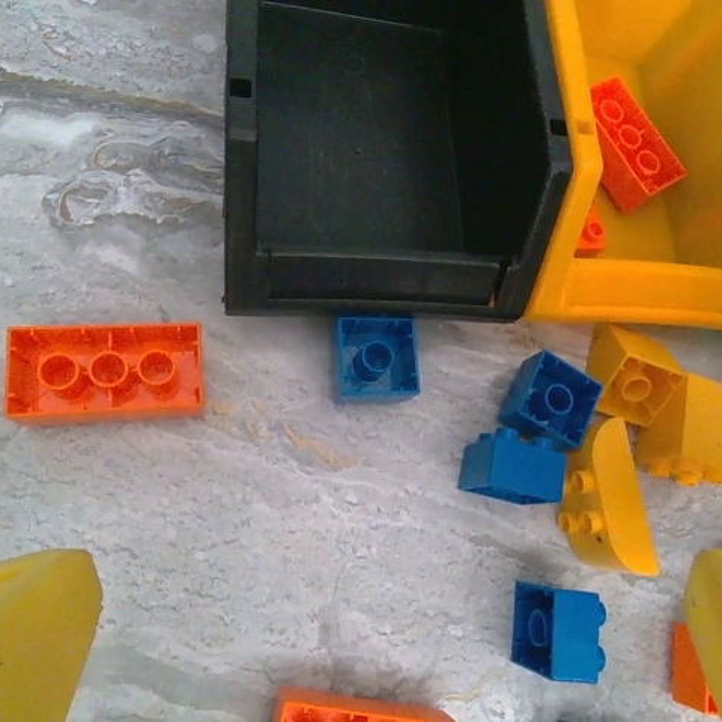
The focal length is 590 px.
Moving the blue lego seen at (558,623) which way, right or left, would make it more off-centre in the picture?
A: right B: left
A
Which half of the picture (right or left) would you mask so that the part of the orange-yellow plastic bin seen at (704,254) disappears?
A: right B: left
A
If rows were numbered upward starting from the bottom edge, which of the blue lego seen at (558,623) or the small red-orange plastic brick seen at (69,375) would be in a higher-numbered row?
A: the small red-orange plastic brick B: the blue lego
A
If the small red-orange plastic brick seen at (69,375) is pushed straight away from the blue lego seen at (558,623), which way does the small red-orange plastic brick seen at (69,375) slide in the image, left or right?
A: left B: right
A
